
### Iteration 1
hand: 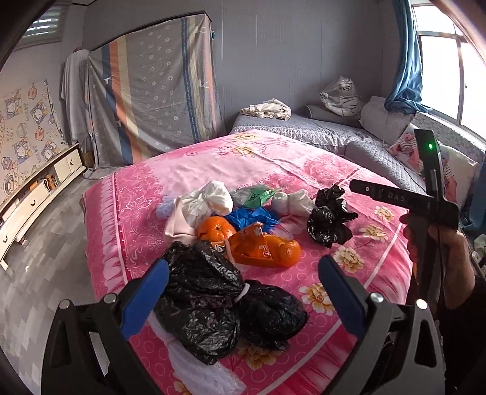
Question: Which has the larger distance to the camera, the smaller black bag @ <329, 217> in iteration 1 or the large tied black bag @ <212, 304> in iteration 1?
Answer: The smaller black bag, it's more distant.

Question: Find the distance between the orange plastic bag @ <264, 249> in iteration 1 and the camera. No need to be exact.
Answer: Approximately 21 cm.


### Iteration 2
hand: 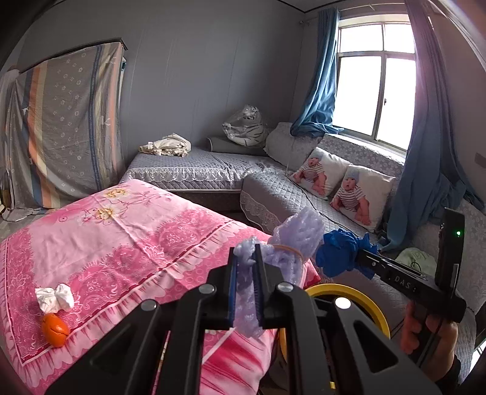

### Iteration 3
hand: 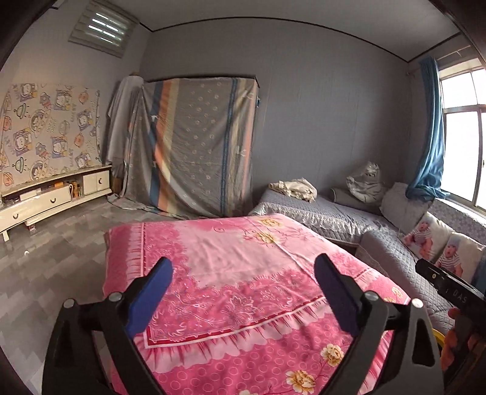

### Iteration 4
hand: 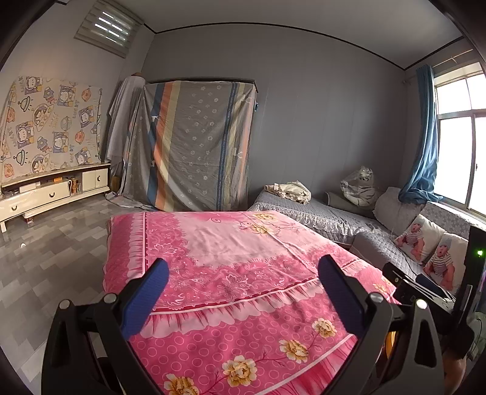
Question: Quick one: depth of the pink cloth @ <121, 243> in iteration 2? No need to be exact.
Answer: I'd say 38 cm.

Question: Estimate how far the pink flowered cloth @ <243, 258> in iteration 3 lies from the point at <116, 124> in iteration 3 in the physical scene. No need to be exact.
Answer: ~268 cm

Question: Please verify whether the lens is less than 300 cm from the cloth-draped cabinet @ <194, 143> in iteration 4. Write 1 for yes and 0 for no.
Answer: 1

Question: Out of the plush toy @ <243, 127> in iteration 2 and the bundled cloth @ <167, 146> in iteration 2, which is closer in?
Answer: Should be the bundled cloth.

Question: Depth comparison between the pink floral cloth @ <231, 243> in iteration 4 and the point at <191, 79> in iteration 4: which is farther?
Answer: The point at <191, 79> in iteration 4, by depth.

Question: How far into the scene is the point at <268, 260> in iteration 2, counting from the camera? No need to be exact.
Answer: The point at <268, 260> in iteration 2 sits about 13 cm away.

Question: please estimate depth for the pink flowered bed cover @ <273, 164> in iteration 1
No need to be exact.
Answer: Close to 50 cm.

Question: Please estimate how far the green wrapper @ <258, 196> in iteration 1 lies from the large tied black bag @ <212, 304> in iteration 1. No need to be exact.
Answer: It's about 20 cm.

